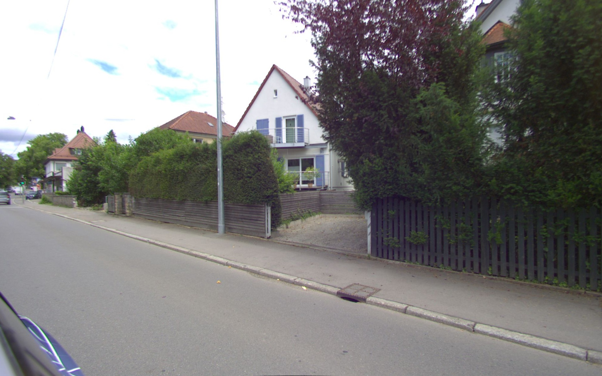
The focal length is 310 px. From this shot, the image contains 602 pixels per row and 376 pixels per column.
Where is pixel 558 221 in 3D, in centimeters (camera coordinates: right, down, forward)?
(384, 48, 458)

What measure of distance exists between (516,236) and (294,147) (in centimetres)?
1753

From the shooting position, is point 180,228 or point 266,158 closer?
point 266,158

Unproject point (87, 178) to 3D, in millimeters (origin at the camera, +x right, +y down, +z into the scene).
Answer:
(-17177, -661, 25736)

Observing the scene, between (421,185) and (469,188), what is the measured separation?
80 cm

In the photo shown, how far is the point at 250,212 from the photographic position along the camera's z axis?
30.9 feet

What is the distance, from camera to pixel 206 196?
10.7 metres

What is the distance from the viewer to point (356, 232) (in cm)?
998

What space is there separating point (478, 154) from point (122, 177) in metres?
18.1

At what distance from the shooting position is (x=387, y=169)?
600 centimetres

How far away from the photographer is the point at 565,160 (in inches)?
167

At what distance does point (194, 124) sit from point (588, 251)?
35376 mm

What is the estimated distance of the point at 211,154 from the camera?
11085 mm

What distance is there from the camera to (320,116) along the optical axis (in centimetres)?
703

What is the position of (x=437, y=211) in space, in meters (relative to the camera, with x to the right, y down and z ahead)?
(2.60, 0.43, 5.77)

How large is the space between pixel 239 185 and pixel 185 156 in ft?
12.9

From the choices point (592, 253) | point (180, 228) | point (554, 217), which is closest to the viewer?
point (592, 253)

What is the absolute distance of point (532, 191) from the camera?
15.4ft

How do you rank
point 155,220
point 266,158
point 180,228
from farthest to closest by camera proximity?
point 155,220 → point 180,228 → point 266,158

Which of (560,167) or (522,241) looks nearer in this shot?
(560,167)

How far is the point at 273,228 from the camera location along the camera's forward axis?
29.8 feet

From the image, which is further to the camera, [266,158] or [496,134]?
[266,158]

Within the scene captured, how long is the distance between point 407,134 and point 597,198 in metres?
2.85
